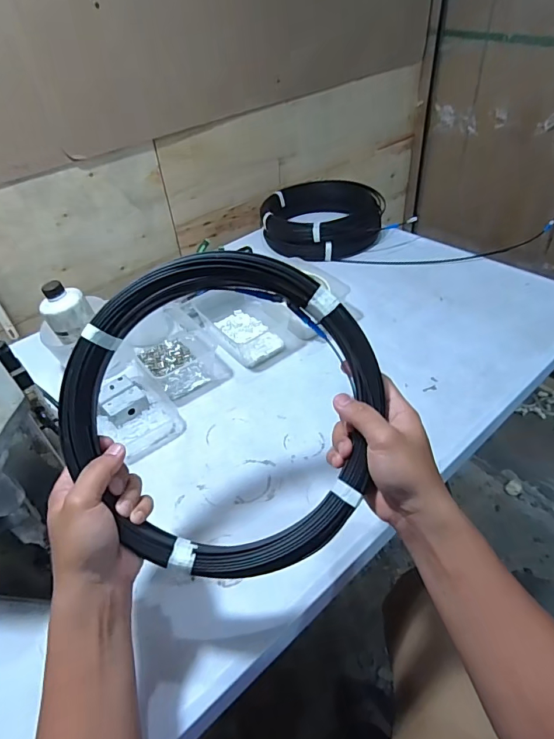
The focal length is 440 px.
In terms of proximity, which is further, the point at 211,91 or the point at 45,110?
the point at 211,91

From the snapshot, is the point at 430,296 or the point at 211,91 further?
the point at 211,91

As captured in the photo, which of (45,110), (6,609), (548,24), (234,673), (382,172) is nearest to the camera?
(234,673)

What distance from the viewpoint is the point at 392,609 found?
66.2 centimetres

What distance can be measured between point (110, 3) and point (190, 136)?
0.276 metres

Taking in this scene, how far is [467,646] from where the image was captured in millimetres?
347

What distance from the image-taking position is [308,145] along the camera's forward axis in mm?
1269

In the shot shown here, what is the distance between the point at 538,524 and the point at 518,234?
0.894 metres

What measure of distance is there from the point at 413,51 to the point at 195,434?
1.389m

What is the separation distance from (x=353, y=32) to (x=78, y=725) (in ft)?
4.808

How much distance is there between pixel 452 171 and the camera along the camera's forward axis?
1492mm

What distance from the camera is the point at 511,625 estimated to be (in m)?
0.332

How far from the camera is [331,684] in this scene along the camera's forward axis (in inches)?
38.37

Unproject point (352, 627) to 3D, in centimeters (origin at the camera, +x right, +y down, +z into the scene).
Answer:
(19.3, 65.9, 110.1)

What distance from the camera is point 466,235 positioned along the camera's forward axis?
157.0 centimetres

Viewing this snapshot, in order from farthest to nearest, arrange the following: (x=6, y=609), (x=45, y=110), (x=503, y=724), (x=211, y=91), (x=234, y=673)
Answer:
(x=211, y=91) > (x=45, y=110) > (x=6, y=609) > (x=234, y=673) > (x=503, y=724)

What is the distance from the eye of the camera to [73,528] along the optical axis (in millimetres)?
323

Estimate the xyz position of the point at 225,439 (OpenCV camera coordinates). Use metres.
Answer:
(-0.078, 0.105, 0.647)

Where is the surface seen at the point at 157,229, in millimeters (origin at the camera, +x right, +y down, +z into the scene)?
(-298, -345, 1088)

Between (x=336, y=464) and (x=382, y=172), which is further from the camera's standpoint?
(x=382, y=172)

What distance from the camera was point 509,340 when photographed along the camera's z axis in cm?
74.9

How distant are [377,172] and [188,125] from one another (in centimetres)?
74.6

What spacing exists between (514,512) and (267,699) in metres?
0.837
